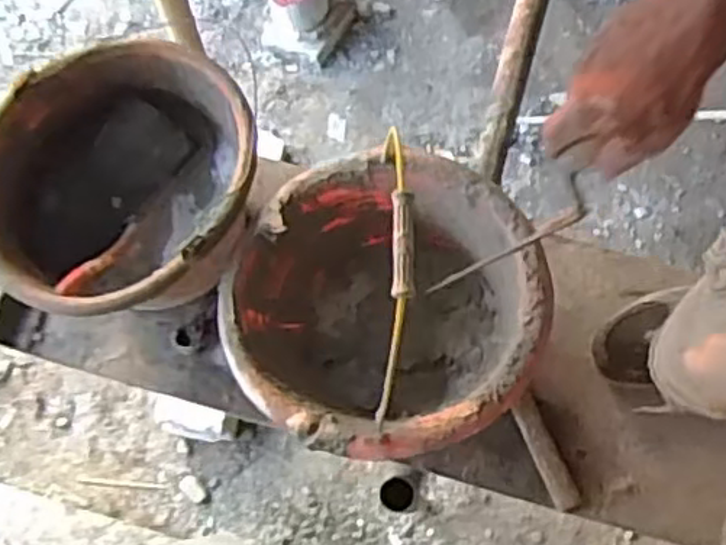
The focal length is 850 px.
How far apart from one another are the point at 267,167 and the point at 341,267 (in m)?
0.18

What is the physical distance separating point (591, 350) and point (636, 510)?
0.593ft

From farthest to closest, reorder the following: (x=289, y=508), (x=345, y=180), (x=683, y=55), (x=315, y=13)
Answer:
(x=315, y=13) > (x=289, y=508) > (x=345, y=180) > (x=683, y=55)

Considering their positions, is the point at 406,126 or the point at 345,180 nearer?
the point at 345,180

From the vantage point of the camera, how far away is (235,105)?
849 millimetres

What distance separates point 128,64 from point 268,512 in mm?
1799

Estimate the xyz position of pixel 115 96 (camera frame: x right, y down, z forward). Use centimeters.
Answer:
(-25.7, -18.3, 89.4)

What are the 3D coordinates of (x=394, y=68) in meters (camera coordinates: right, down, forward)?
(0.109, -0.690, 2.895)

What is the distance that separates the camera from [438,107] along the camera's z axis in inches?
112.68

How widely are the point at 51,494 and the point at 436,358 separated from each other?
1954 mm

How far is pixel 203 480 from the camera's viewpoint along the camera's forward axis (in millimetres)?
2526

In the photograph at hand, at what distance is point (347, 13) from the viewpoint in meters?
2.80

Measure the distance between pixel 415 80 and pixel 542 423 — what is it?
6.996 feet

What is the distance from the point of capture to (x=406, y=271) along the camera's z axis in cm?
59.7

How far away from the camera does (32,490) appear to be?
8.129 feet

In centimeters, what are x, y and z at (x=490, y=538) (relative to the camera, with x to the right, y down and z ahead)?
(37.6, 78.4, 246.8)

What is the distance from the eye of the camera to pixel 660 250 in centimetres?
271.8

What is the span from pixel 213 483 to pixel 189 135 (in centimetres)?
178.9

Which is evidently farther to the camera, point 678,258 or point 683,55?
point 678,258

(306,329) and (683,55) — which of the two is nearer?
(683,55)

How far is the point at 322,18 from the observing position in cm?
273.4

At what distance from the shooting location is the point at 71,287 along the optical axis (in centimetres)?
80.5

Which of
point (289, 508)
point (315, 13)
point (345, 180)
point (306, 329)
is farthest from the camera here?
point (315, 13)
